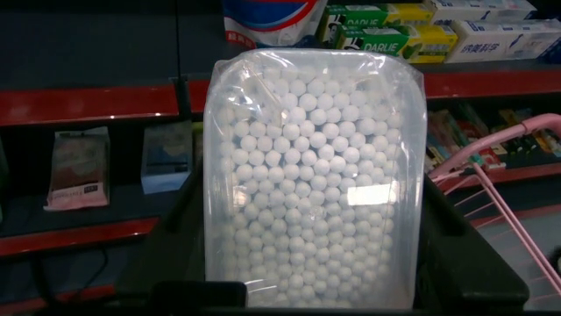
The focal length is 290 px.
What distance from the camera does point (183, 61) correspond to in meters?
0.375

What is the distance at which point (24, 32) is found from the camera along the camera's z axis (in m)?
0.366

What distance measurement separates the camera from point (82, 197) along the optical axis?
2.111 ft

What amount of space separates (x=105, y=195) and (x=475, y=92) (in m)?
0.786

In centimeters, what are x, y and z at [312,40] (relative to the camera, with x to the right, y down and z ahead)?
(4.8, -17.2, 42.5)

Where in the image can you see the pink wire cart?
(526, 131)

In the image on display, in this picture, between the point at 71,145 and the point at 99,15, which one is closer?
the point at 99,15

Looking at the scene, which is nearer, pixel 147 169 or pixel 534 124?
pixel 534 124

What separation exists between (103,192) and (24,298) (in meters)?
0.555

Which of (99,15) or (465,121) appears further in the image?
(465,121)

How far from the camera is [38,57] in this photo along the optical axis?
0.347m

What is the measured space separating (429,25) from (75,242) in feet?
2.761

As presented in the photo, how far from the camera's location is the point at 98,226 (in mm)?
656

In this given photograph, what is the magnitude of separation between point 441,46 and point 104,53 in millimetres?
478

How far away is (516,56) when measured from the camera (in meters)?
0.495

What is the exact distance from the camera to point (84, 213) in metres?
0.657

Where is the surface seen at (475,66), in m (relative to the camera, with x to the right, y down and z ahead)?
(0.324, -0.151, 0.475)

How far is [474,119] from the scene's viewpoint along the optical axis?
991 mm
